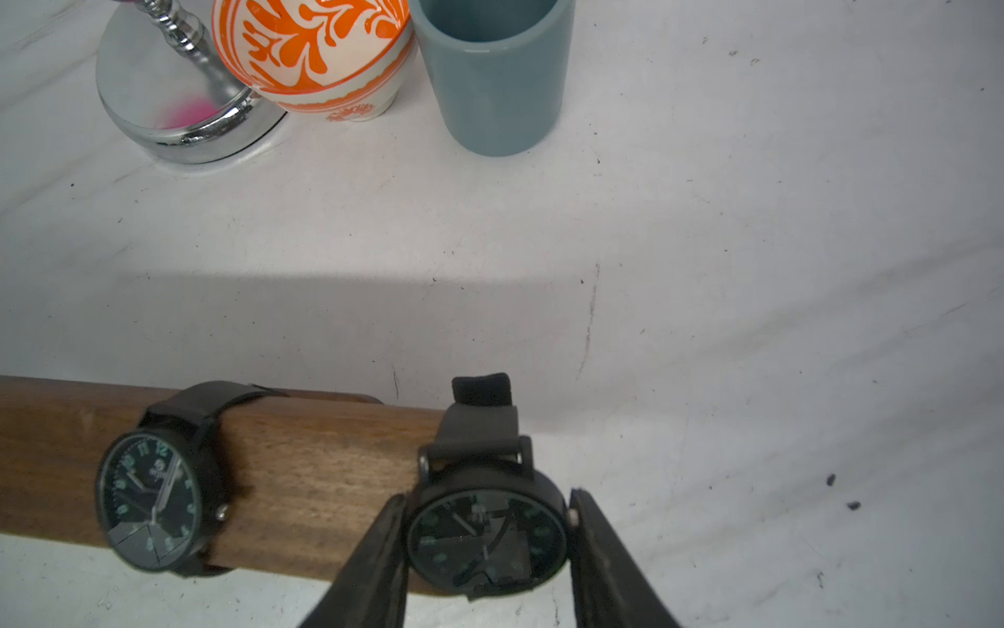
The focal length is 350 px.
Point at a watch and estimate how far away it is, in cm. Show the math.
Location: (162, 487)
Edges: (108, 448), (231, 487)
Apparent size = √((231 - 108)² + (487 - 448)²) = 129 px
Actual size ≈ 3.9 cm
Depth = focal length × actual size / apparent size = 350 × 3.9 / 129 = 10.6 cm
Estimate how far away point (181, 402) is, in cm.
11.3
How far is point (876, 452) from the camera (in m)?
0.166
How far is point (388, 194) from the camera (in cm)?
22.3
